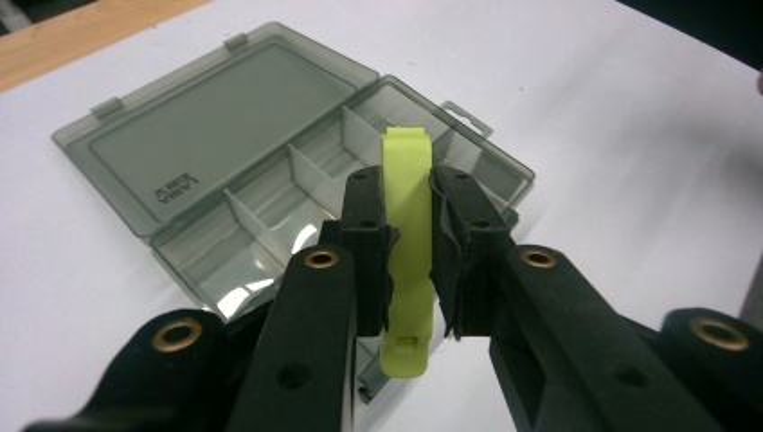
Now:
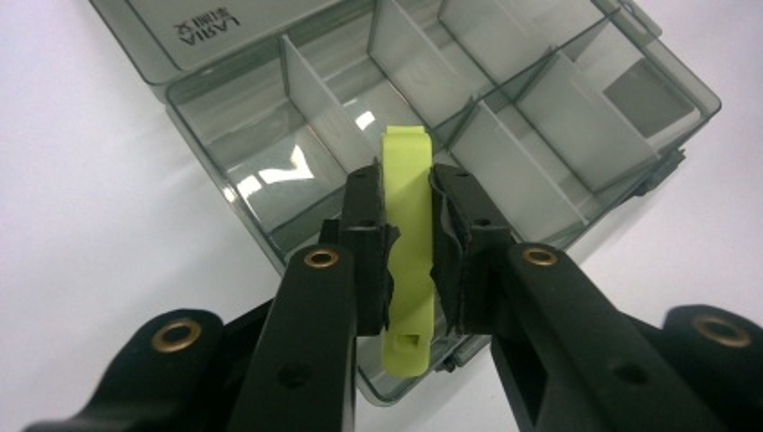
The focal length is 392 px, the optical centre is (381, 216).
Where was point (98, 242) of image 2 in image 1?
[108, 354]
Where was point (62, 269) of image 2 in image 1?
[83, 380]
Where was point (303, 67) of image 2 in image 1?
[240, 206]
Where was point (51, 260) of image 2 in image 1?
[74, 374]
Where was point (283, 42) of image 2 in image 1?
[225, 192]
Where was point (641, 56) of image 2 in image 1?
[481, 150]
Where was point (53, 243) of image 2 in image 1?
[75, 362]
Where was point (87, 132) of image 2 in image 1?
[96, 276]
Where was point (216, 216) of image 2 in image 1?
hidden
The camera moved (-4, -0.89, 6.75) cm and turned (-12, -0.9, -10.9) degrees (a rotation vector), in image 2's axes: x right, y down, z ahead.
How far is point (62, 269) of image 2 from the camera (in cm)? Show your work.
Same point in image 1: (83, 380)
Lens distortion: small
Without the rotation = (83, 380) rotated by (12, 0.9, 10.9) degrees = (90, 235)
Shift in y = 235 - 269 = -34 px
Pixels from centre = 235 - 216 = 19 px
Depth = (focal length * move down - pixels from centre * move ahead) / shift = (392 * (-0.89) - 19 * 6.75) / (-34) = (-348.88 - 128.25) / (-34) = -477.13 / (-34) = 14.0 cm
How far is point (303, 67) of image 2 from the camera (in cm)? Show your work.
Same point in image 1: (240, 206)
Lens distortion: small
Without the rotation = (240, 206) rotated by (12, 0.9, 10.9) degrees = (255, 96)
Shift in x = 255 - 303 = -48 px
Pixels from centre = 255 - 381 = -126 px
Depth = (focal length * move right - pixels from centre * move ahead) / shift = (392 * (-4) - (-126) * 6.75) / (-48) = (-1568 - (-850.5)) / (-48) = -717.5 / (-48) = 14.9 cm
